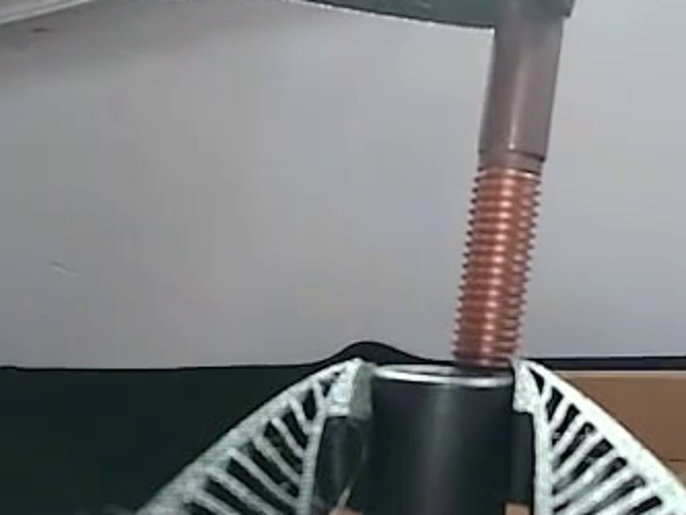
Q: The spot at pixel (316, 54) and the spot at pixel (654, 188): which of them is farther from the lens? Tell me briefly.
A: I'd go with the spot at pixel (316, 54).
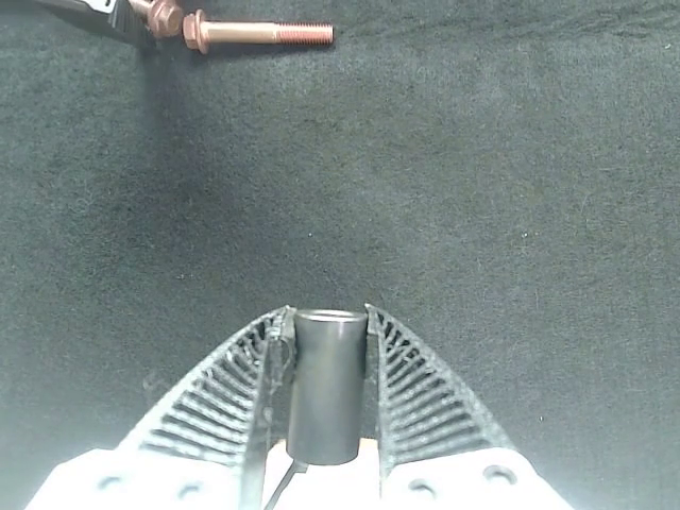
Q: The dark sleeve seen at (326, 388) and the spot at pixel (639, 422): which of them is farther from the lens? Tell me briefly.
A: I'd go with the spot at pixel (639, 422).
